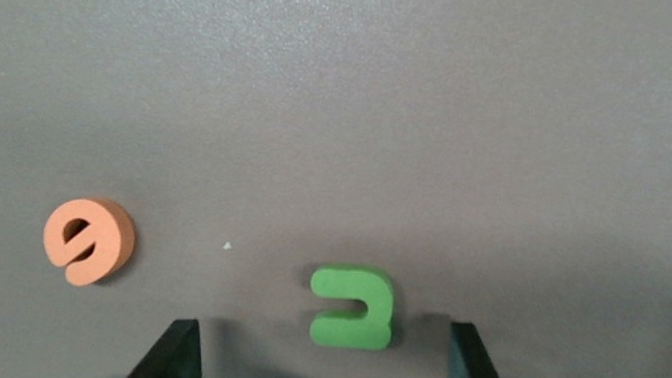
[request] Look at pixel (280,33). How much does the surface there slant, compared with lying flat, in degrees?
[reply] 0
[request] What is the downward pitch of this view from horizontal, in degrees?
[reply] 79
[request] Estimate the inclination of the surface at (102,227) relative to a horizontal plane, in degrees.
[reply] 1
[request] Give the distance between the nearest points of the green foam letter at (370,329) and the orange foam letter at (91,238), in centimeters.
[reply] 6
